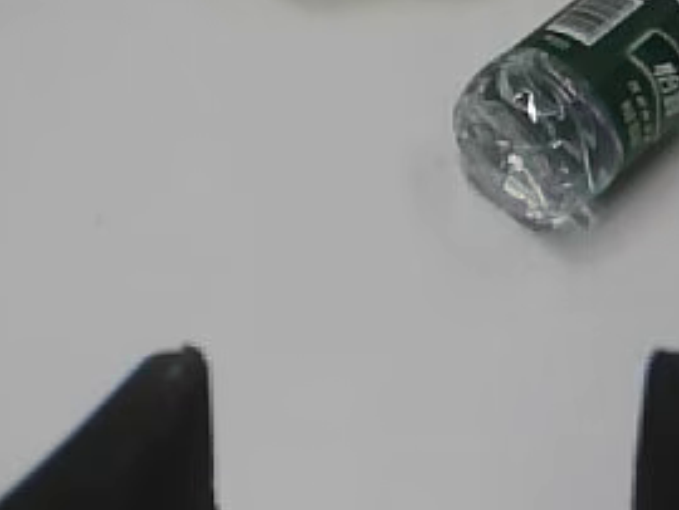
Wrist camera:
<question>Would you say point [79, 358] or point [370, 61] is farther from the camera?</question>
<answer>point [370, 61]</answer>
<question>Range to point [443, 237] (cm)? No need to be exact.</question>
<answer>44</answer>
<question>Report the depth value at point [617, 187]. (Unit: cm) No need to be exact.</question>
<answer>45</answer>
